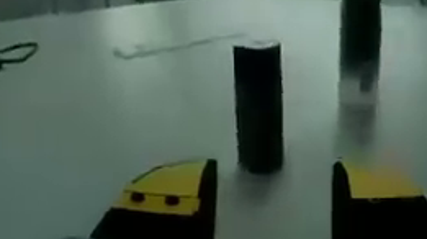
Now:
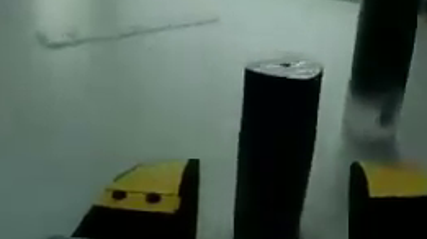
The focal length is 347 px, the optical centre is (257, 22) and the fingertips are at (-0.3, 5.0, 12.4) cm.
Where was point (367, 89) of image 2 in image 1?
[349, 68]
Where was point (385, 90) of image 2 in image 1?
[362, 65]
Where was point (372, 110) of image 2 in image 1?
[353, 81]
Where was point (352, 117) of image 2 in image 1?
[342, 92]
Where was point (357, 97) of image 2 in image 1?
[344, 75]
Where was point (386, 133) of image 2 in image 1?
[367, 101]
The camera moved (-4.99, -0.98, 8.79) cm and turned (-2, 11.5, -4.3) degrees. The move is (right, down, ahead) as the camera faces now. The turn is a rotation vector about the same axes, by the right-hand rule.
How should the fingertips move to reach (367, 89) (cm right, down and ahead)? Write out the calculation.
Match in image 1: (349, 68)
Lens distortion: small
With the camera's turn undone = (349, 68) rotated by (2, -11.5, 4.3) degrees = (274, 58)
Shift in x = 274 - 367 = -93 px
Pixels from centre = 274 - 257 = 17 px
Depth = (focal length × move right - pixels from centre × move ahead) / shift = (347 × (-4.99) - 17 × 8.79) / (-93) = (-1731.53 - 149.43) / (-93) = -1880.96 / (-93) = 20.2 cm
Right of the camera ≈ 6.7 cm
Down from the camera ≈ 4.1 cm
From the fingertips = (right, down, depth) - fingertips = (6.7, 4.1, 20.2) - (-0.3, 5.0, 12.4) = (7.0, -0.9, 7.8) cm
Between the fingers? no
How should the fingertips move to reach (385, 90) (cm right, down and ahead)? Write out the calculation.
Match in image 1: (362, 65)
Lens distortion: significant, but it mostly cancels in the depth
With the camera's turn undone = (362, 65) rotated by (2, -11.5, 4.3) degrees = (286, 56)
Shift in x = 286 - 385 = -99 px
Pixels from centre = 286 - 257 = 29 px
Depth = (focal length × move right - pixels from centre × move ahead) / shift = (347 × (-4.99) - 29 × 8.79) / (-99) = (-1731.53 - 254.91) / (-99) = -1986.44 / (-99) = 20.1 cm
Right of the camera ≈ 7.8 cm
Down from the camera ≈ 4.2 cm
From the fingertips = (right, down, depth) - fingertips = (7.8, 4.2, 20.1) - (-0.3, 5.0, 12.4) = (8.1, -0.8, 7.7) cm
Between the fingers? no
